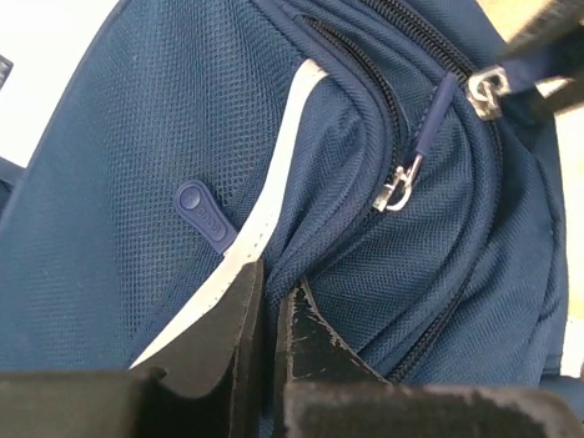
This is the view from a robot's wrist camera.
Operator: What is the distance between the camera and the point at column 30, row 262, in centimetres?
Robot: 20.5 centimetres
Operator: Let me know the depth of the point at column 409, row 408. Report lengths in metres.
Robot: 0.033 metres
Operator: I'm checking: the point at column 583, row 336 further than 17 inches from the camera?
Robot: No
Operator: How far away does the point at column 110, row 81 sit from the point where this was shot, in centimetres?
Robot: 18.5 centimetres
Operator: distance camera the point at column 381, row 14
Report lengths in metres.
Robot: 0.159 metres
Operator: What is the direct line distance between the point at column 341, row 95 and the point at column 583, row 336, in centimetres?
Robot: 19.9 centimetres
